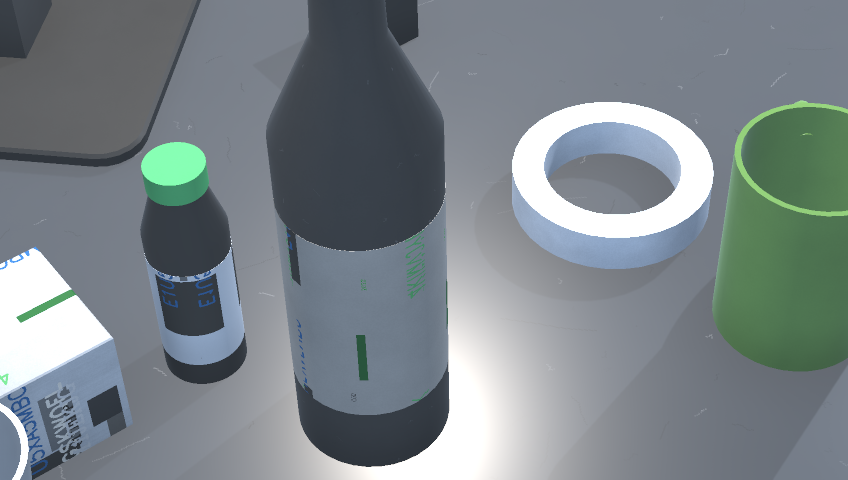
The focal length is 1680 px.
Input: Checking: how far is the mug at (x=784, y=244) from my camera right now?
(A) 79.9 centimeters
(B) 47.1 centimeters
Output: (A) 79.9 centimeters
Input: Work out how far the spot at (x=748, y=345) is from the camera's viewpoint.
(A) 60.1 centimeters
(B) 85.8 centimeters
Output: (B) 85.8 centimeters
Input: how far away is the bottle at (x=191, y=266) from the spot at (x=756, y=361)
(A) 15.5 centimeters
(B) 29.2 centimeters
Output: (B) 29.2 centimeters
